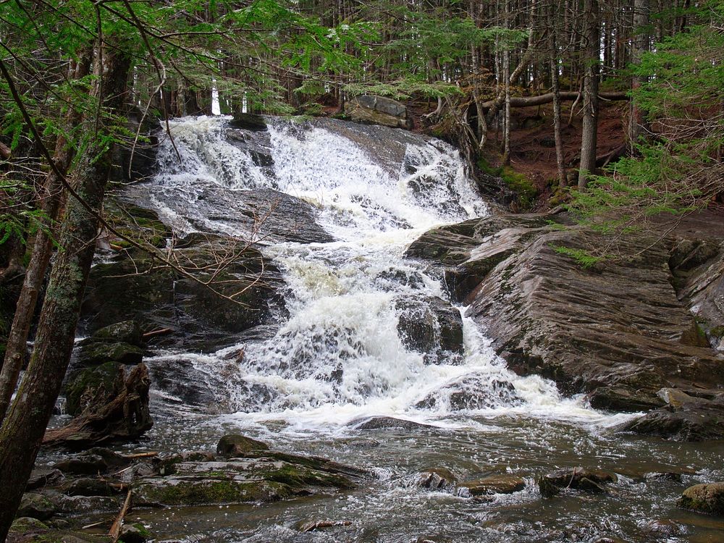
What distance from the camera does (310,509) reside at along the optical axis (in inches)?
205

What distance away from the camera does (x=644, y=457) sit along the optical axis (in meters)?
6.74

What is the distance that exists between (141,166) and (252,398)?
11142 millimetres

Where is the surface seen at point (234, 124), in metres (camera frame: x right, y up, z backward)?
(-4.78, 5.51, -21.36)

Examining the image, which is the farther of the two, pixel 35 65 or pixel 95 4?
pixel 35 65

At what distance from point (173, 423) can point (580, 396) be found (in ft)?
21.2

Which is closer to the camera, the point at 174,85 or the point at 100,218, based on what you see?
the point at 100,218

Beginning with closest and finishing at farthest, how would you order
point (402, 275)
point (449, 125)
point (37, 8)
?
point (37, 8), point (402, 275), point (449, 125)

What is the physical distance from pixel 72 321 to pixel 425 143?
21075 millimetres

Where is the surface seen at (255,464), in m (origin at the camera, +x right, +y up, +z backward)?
(-1.11, -2.02, -5.97)

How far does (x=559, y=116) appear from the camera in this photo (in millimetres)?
20547

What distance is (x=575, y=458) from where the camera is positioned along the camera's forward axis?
22.0 ft

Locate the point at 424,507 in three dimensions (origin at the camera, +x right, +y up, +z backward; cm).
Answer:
(58, -219, -529)

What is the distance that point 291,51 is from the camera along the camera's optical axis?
10.8 feet

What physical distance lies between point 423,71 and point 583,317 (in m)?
7.01

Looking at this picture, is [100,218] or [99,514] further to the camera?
[99,514]

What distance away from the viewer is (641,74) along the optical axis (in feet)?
32.8

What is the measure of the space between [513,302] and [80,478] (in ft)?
28.1

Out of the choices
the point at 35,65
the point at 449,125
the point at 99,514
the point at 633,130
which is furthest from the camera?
the point at 449,125

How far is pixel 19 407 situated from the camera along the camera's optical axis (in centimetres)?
323

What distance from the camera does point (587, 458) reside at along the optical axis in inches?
263

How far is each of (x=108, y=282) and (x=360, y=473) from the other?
7.62 m

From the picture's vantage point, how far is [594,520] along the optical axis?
4.86 meters
